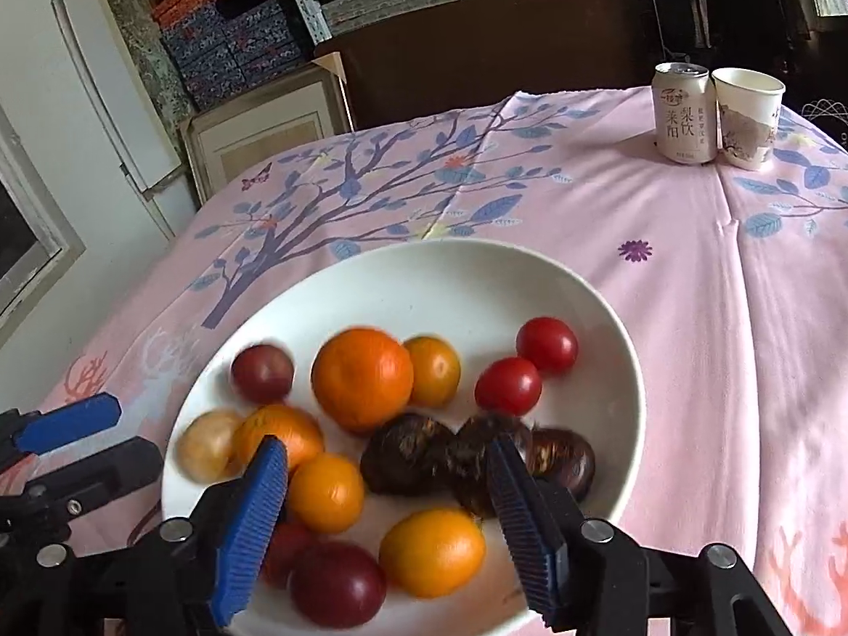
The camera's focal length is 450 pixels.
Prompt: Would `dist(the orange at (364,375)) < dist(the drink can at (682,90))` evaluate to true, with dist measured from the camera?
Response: yes

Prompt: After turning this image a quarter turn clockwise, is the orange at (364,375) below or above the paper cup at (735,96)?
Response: above

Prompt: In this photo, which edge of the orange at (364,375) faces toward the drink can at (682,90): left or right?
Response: right

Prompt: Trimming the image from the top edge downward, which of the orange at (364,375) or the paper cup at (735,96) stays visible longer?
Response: the orange

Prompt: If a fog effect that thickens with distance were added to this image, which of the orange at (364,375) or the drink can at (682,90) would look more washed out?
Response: the drink can

